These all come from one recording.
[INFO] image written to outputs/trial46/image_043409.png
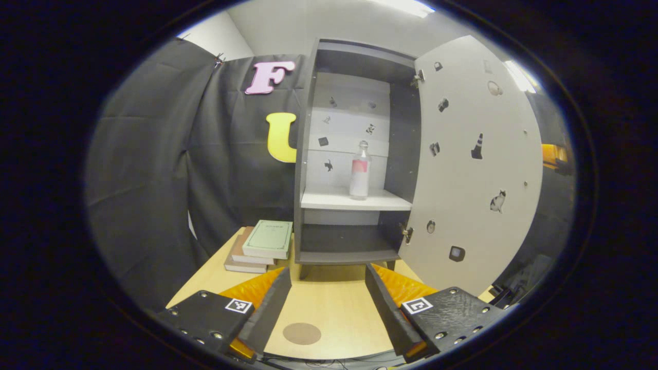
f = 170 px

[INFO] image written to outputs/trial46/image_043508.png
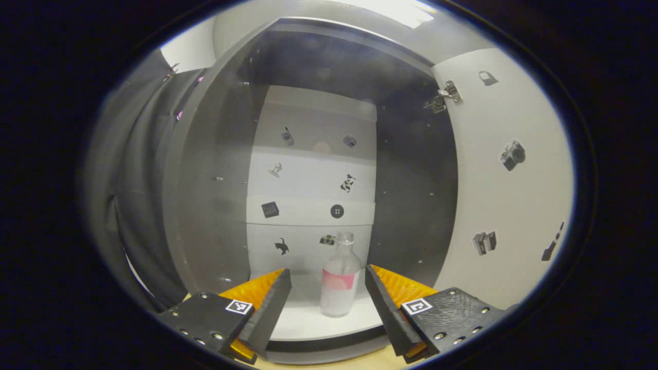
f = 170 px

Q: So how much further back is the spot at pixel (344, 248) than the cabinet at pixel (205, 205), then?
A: 0.095 m.
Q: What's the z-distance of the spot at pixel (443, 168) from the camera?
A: 0.255 m.
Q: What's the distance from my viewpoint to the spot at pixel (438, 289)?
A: 0.201 m.
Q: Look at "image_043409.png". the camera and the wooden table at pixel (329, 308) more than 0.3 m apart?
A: Yes.
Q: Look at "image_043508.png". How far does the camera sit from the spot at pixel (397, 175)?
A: 0.396 m.
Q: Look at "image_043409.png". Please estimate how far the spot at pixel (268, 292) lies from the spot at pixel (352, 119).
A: 0.750 m.
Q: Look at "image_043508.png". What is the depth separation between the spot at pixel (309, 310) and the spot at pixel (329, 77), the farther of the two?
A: 0.086 m.
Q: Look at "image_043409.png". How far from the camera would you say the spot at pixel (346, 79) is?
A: 0.630 m.
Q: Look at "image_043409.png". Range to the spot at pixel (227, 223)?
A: 0.853 m.
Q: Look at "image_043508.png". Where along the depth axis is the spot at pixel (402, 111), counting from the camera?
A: 0.369 m.
